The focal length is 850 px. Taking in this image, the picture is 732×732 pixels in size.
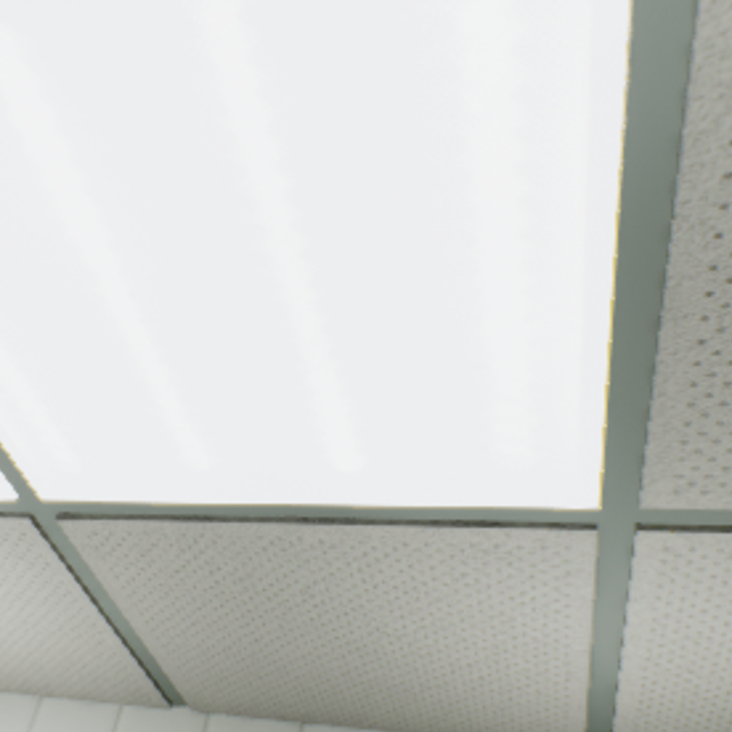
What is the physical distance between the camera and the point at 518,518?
4.51 ft

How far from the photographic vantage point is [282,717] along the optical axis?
81.2 inches

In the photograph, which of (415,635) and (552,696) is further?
(552,696)

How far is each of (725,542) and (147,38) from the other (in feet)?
3.50

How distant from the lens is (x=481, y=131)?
89 centimetres

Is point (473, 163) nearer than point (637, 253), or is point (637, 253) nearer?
point (473, 163)

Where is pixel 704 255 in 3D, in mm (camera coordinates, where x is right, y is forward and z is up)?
(346, 979, 112)

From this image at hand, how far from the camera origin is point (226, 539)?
4.91ft

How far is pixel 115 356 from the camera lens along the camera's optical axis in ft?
3.87

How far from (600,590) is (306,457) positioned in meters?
0.57

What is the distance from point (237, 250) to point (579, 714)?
132 cm

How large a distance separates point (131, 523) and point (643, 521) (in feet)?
2.81

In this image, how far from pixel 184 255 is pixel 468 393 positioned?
417mm

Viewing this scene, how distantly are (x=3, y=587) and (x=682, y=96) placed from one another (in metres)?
1.59

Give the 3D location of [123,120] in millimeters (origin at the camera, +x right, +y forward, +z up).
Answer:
(-269, 911, 265)

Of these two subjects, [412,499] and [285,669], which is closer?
[412,499]

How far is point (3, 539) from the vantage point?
1.60 m

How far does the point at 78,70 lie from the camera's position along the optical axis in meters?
0.87

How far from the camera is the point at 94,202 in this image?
0.99 metres

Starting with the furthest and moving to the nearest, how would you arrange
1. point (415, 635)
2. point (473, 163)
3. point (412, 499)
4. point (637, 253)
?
point (415, 635) → point (412, 499) → point (637, 253) → point (473, 163)

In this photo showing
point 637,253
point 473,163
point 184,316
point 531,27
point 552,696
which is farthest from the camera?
point 552,696

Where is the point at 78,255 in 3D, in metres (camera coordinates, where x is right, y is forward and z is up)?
(-0.37, 1.05, 0.14)

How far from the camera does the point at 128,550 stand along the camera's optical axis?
1.57 m
